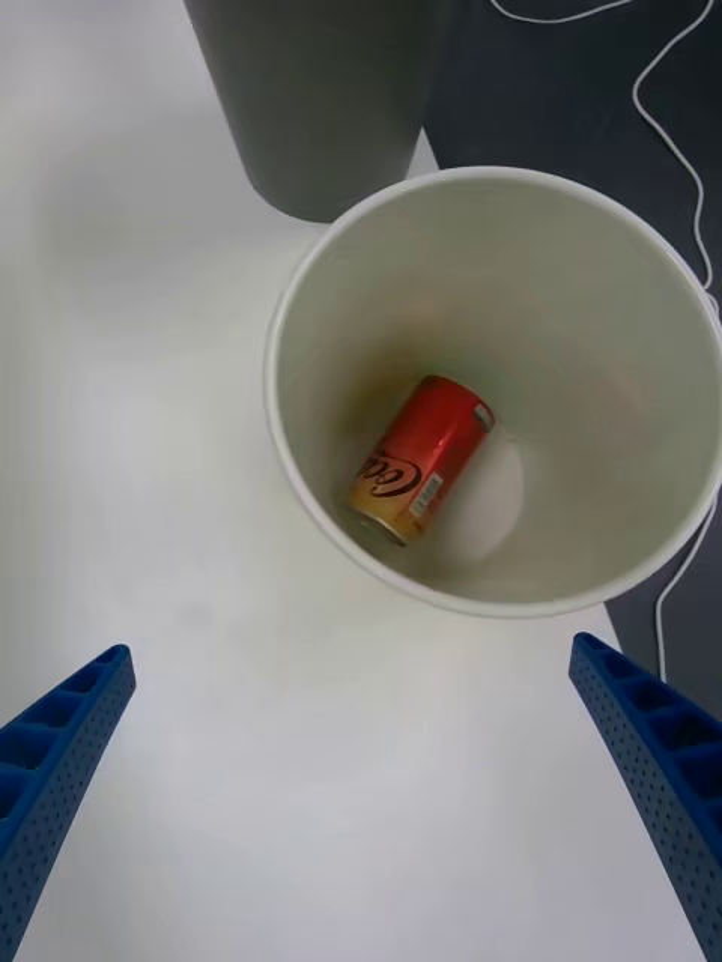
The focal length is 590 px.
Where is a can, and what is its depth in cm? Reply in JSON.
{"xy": [423, 478], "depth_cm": 42.5}
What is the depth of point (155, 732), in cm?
44.3
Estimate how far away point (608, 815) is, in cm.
45.5
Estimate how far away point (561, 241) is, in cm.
30.5
